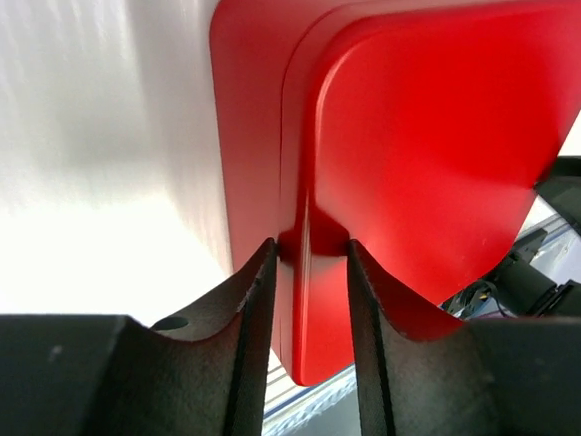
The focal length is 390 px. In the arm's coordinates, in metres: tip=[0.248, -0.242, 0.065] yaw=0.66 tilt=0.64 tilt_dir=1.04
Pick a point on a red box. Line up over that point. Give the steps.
Red box: at (399, 105)
Where the gripper would land: (244, 180)
Gap right in the picture ≈ 0.025 m
Gap up in the picture ≈ 0.057 m
Picture right, in the arm's axes = (cos(yaw), sin(yaw)) = (cos(0.66), sin(0.66)) = (0.790, 0.613)
Picture up, in the arm's axes = (-sin(yaw), cos(yaw)) = (-0.613, 0.790)
Move = gap right × picture right + gap up × picture up = 0.025 × (0.790, 0.613) + 0.057 × (-0.613, 0.790) = (-0.015, 0.060) m
New position = tip + move = (0.248, -0.242) + (-0.015, 0.060) = (0.233, -0.182) m
Length of the move = √((-0.015)² + 0.060²) = 0.062 m
Lined up already (within 0.02 m)? 0.062 ≥ 0.02, so no
